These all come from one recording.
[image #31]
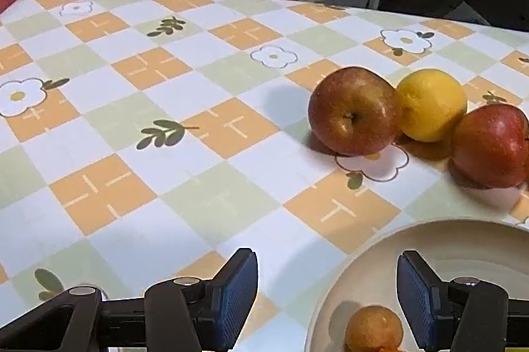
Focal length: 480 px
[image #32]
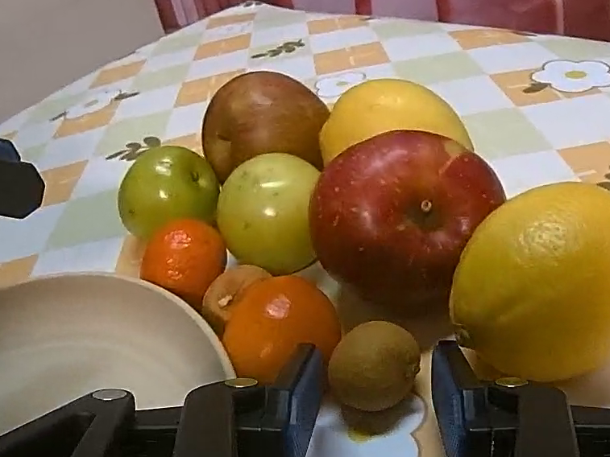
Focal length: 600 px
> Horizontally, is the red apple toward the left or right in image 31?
Right.
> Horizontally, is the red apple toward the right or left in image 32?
Right.
